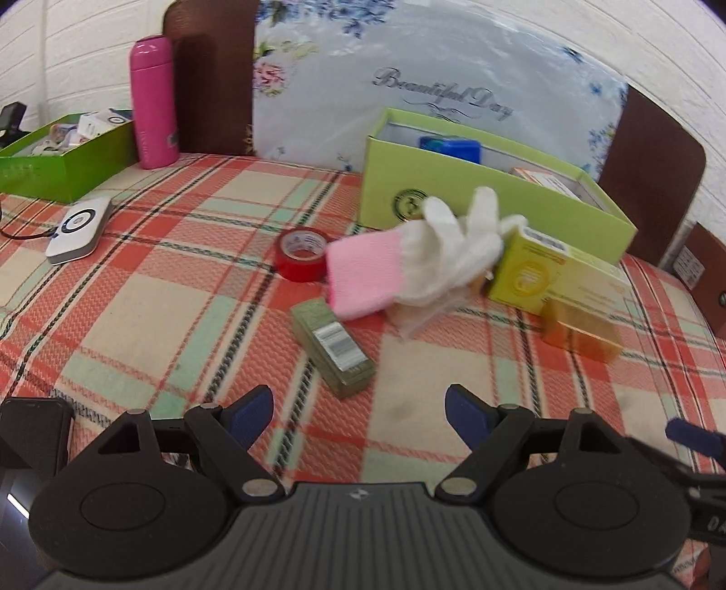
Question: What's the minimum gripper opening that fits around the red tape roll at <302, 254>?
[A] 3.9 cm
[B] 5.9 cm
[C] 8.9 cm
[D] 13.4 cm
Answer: A

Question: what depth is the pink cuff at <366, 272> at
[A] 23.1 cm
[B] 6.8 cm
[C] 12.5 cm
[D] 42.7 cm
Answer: A

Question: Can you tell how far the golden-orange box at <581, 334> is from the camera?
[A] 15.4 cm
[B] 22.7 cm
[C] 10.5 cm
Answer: B

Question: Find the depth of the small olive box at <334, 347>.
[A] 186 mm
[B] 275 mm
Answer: A

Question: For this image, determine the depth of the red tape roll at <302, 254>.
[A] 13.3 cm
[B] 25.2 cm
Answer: B

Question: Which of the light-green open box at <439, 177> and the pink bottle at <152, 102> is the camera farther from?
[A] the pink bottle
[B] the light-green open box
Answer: A

